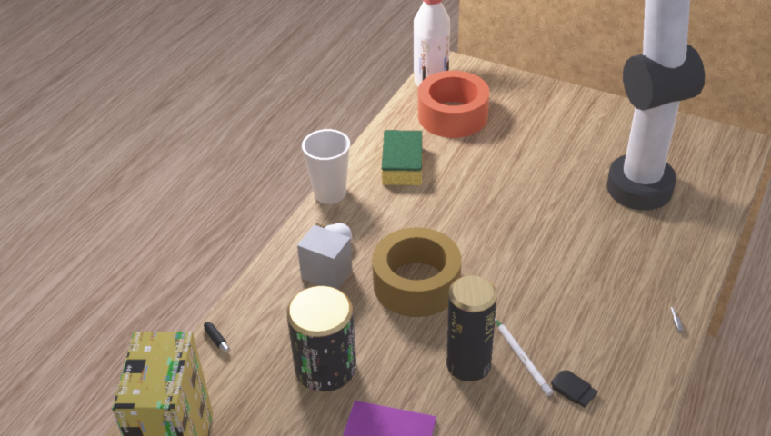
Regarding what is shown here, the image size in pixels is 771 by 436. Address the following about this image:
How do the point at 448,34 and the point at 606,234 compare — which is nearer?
the point at 606,234

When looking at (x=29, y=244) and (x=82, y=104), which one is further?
(x=82, y=104)

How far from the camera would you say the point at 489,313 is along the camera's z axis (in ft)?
3.428

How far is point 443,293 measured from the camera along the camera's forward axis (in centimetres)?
118.4

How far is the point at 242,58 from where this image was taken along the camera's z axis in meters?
2.709

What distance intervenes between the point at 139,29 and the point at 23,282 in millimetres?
1025

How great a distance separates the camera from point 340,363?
1087 mm

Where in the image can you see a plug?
(574, 388)

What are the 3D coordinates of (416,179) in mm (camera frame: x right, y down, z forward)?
(45, -56, 1371)

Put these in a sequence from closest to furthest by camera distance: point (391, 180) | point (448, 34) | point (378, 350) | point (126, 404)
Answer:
point (126, 404)
point (378, 350)
point (391, 180)
point (448, 34)

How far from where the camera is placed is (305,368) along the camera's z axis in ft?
3.581

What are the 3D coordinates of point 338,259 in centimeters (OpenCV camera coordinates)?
(-5.9, 5.2, 120.5)

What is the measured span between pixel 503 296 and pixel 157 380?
0.467 m

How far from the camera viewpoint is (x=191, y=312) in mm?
2016

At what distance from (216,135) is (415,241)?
1326 millimetres

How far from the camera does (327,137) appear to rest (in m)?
1.339

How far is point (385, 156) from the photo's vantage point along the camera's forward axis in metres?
1.377

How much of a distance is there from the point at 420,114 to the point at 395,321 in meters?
0.403
